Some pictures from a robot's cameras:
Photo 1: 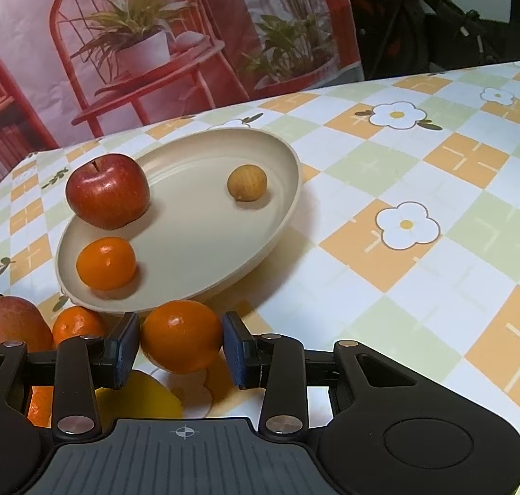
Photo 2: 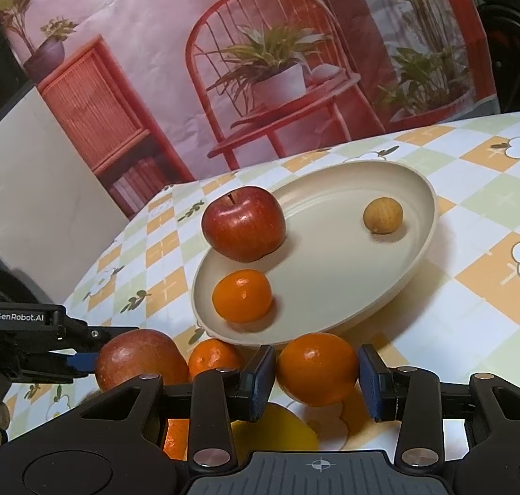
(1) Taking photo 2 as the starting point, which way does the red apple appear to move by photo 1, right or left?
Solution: left
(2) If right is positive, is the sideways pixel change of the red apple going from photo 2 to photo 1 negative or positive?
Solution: negative
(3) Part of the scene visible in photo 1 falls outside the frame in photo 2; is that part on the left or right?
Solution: right
